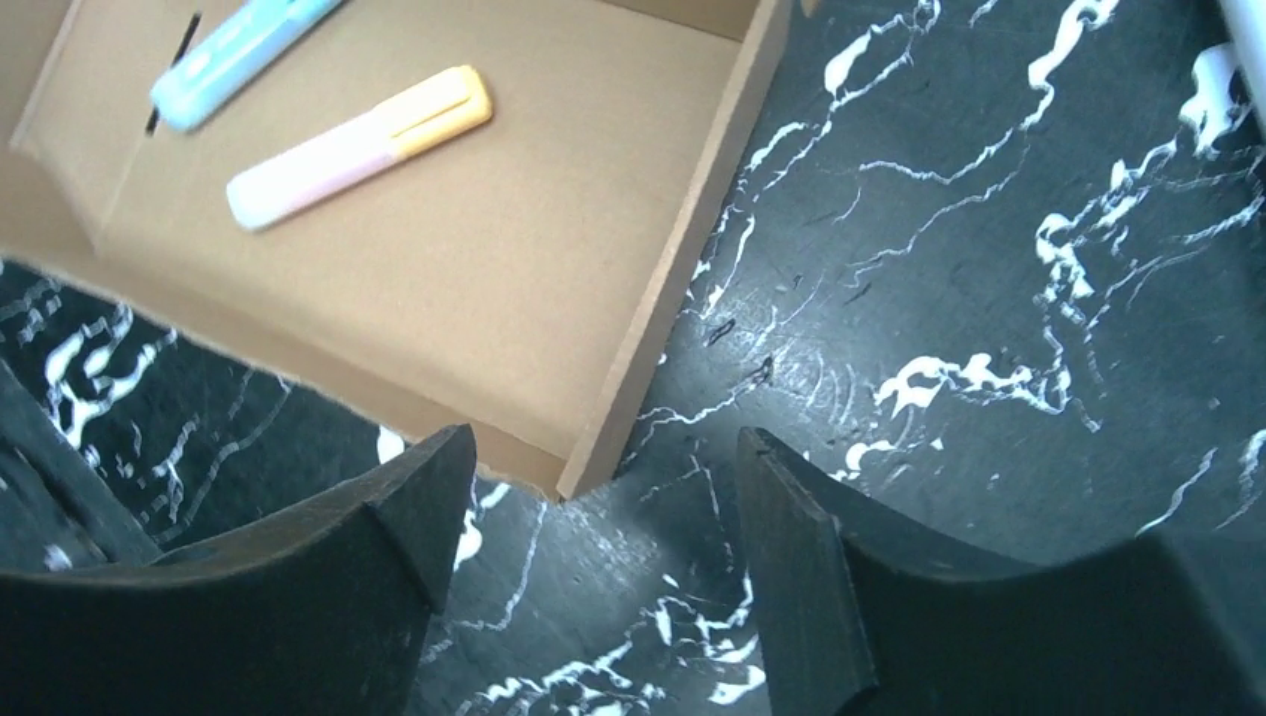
(1) Find the true width of the pink highlighter at (441, 108). Use metres.
Solution: 0.024 m
(2) Roughly how long would you say the pink highlighter at (441, 108) is in metres?
Solution: 0.120 m
